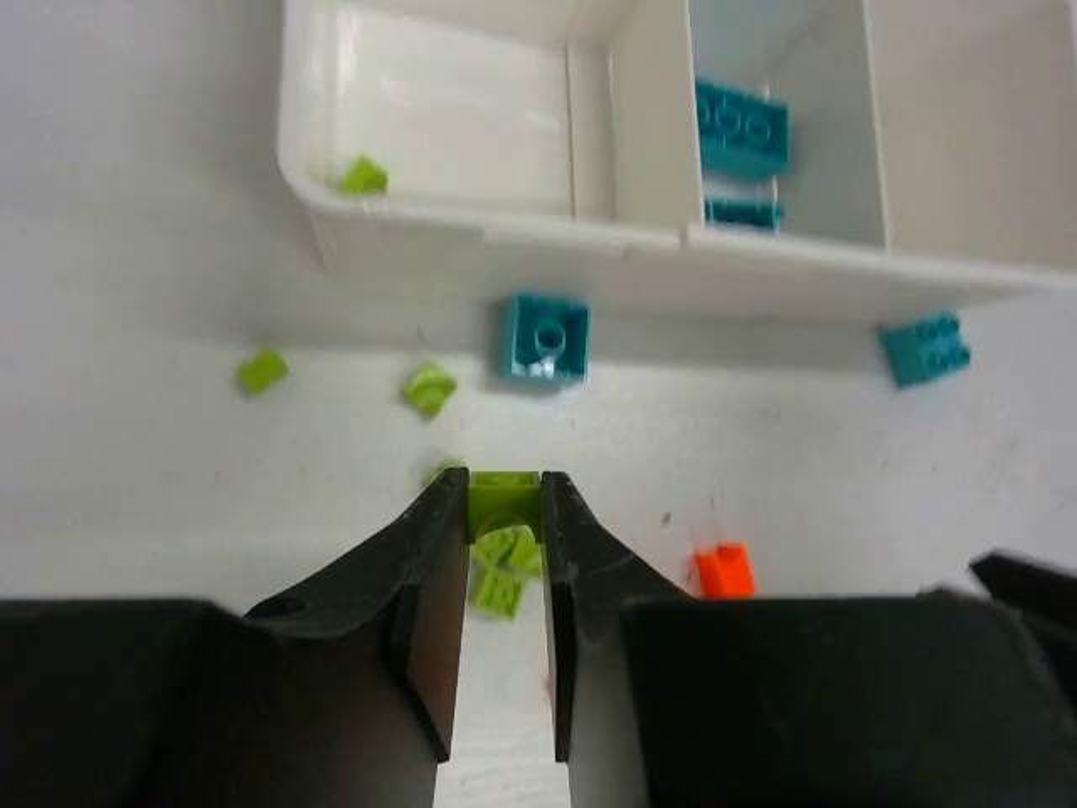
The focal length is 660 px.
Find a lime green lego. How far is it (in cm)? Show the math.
Location: (266, 369)
Edge pixels: (240, 386), (282, 357)
Apparent size = √((282 - 240)² + (386 - 357)²) = 51 px
Real size ≈ 1.8 cm
Depth = focal length × real size / apparent size = 660 × 1.8 / 51 = 23.3 cm
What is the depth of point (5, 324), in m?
0.219
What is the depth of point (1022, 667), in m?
0.032
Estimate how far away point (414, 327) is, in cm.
26.3
